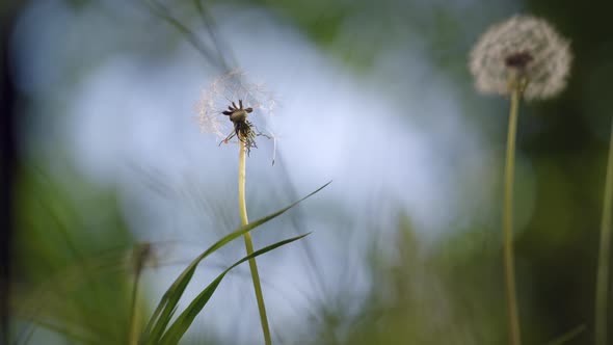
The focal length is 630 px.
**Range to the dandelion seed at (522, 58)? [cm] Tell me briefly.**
The depth of the dandelion seed at (522, 58) is 27.9 centimetres.

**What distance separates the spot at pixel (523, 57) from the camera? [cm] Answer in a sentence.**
The range from the camera to the spot at pixel (523, 57) is 27.9 centimetres.

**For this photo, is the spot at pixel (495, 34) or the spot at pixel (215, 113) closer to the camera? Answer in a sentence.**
Between the spot at pixel (495, 34) and the spot at pixel (215, 113), the lens is nearest to the spot at pixel (215, 113).

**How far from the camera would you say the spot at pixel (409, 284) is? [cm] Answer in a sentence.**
Measured from the camera, the spot at pixel (409, 284) is 23.5 centimetres away.

